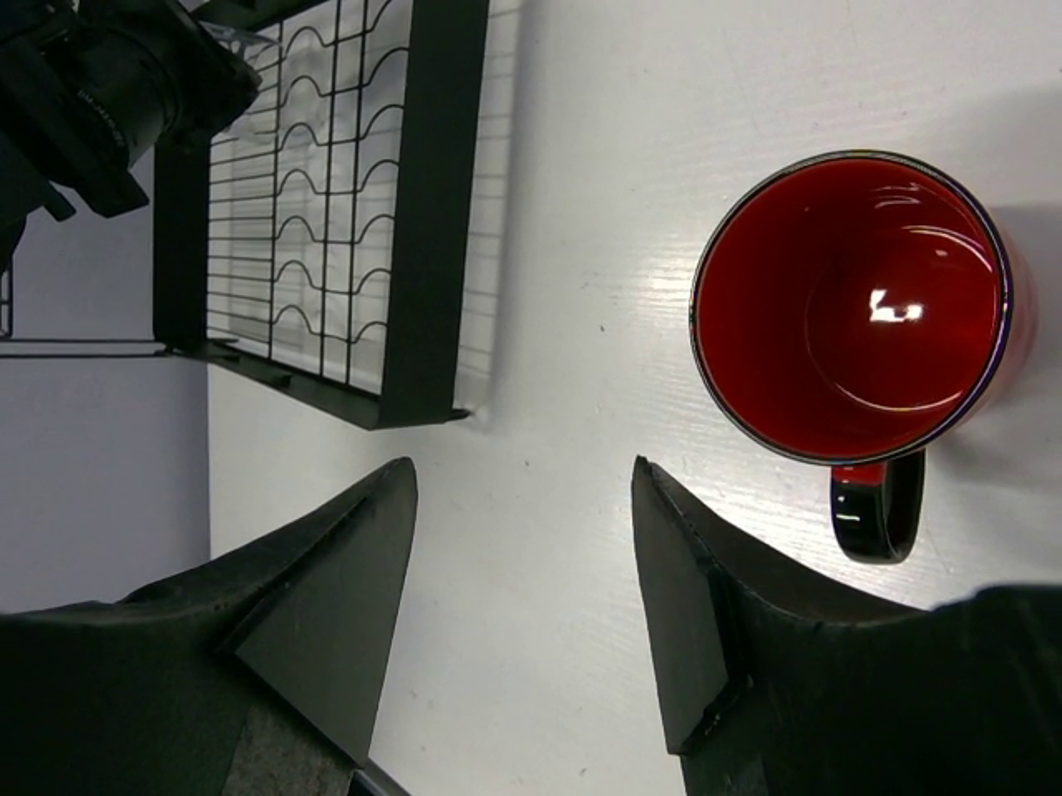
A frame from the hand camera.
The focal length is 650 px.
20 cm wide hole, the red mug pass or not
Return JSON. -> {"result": true}
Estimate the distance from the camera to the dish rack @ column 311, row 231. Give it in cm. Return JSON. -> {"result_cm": 50.0}
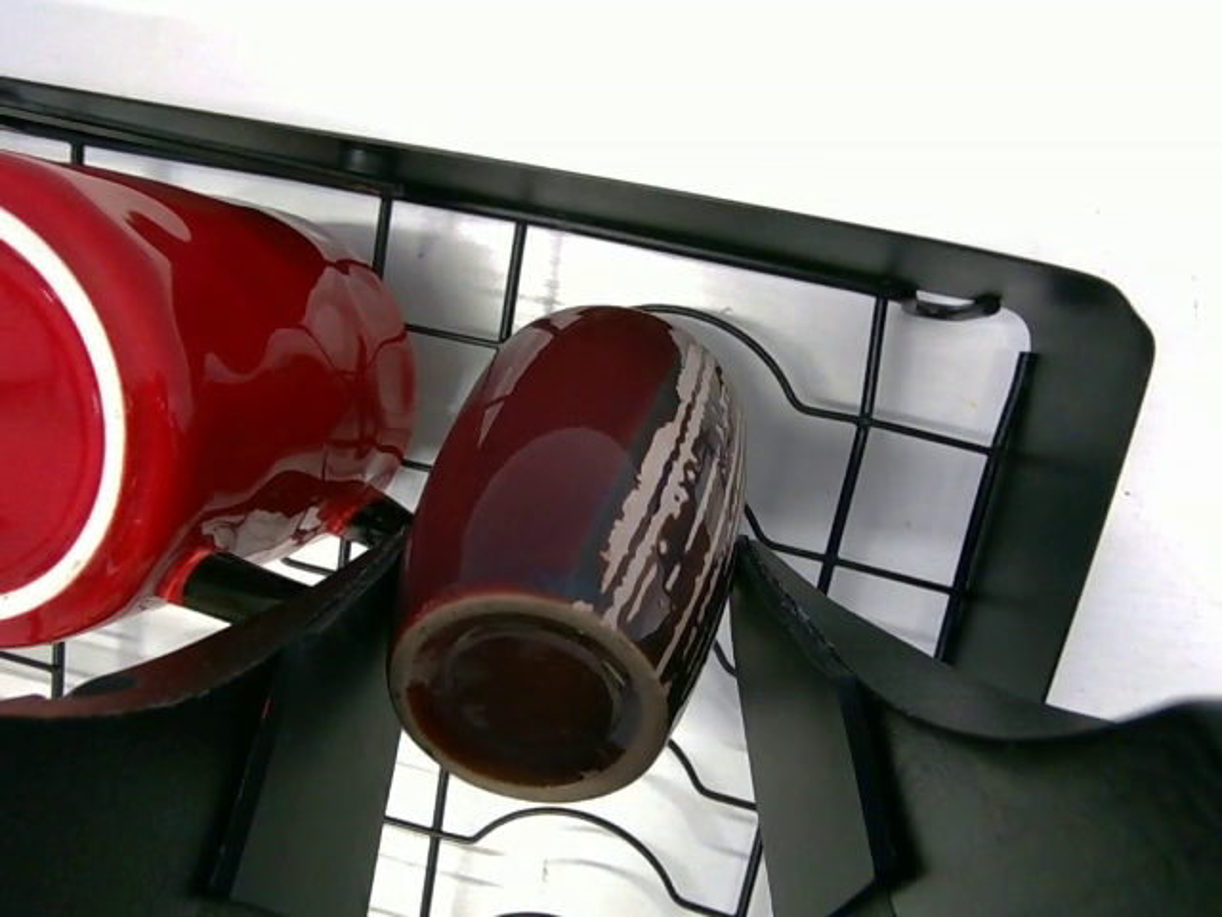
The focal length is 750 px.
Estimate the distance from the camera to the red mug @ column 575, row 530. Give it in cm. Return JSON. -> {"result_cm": 10.8}
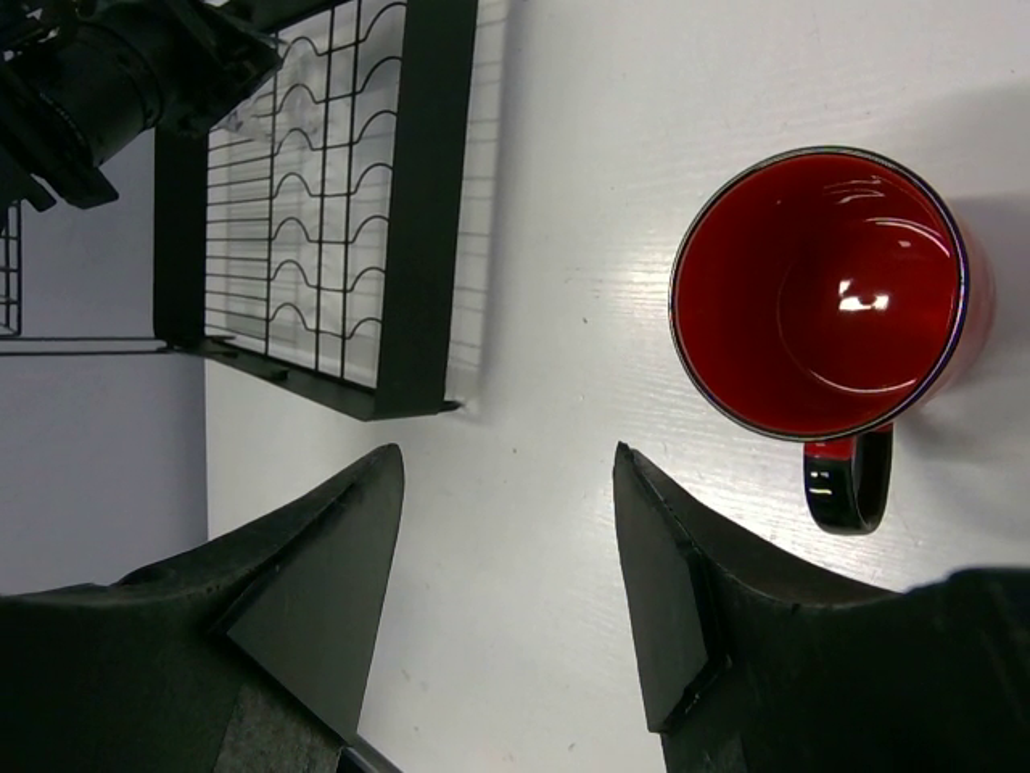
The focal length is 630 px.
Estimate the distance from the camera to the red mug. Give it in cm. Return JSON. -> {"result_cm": 25.4}
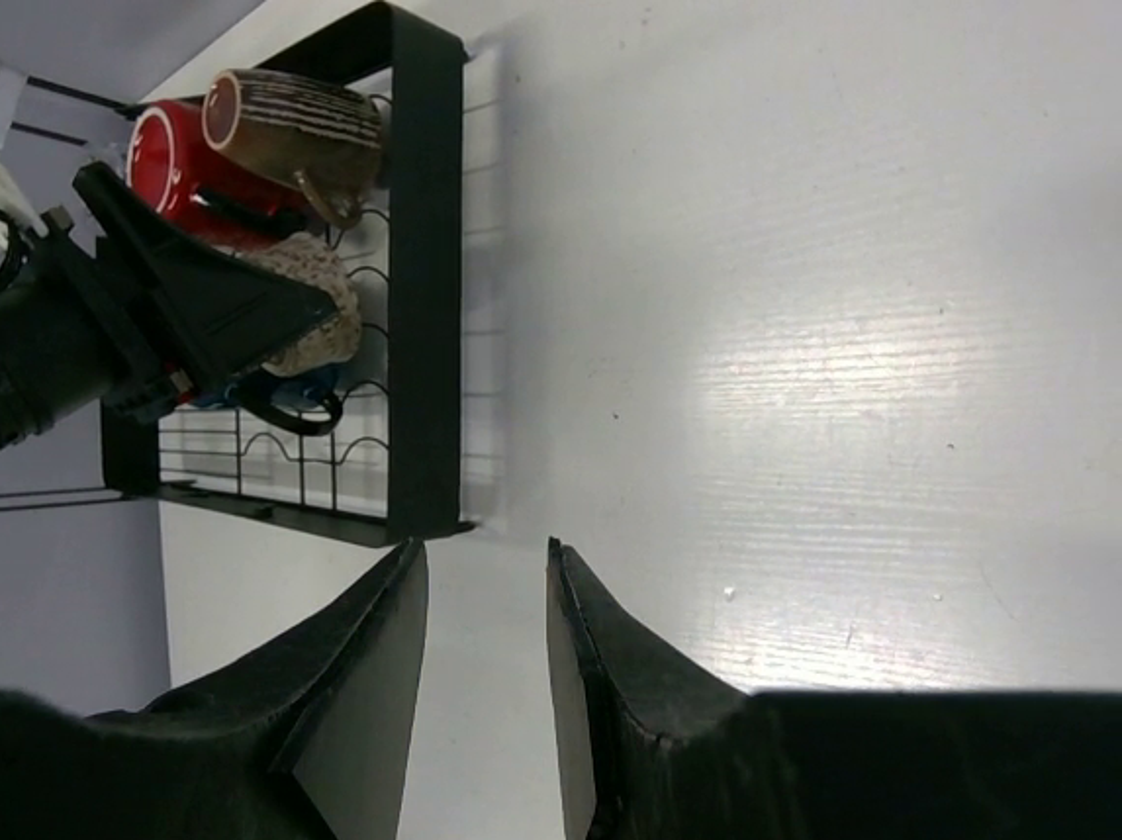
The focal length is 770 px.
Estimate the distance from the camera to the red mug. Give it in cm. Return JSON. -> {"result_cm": 46.0}
